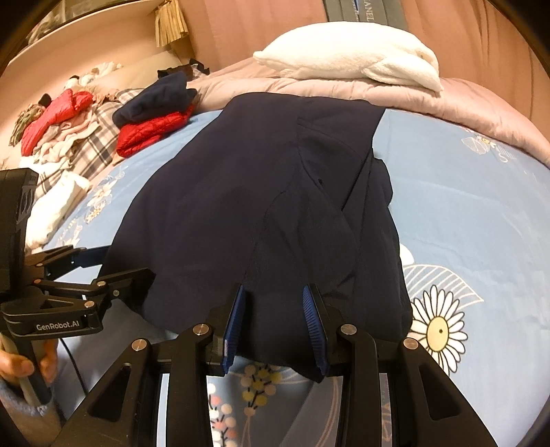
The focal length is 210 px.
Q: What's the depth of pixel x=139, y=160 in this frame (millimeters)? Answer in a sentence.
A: Pixel x=139, y=160 sits 414 mm from the camera.
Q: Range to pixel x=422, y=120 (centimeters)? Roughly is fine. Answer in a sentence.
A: The distance between the lens and pixel x=422, y=120 is 30 cm.
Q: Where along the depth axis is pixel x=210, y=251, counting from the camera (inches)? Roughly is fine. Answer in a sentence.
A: The distance between the lens and pixel x=210, y=251 is 5 in.
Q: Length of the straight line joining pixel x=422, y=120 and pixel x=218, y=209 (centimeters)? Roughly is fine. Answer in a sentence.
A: Measured point to point, pixel x=422, y=120 and pixel x=218, y=209 are 43 cm apart.
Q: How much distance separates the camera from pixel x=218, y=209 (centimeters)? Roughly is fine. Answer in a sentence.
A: The estimated depth of pixel x=218, y=209 from the camera is 15 cm.
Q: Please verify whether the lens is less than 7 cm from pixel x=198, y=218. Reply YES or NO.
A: NO.
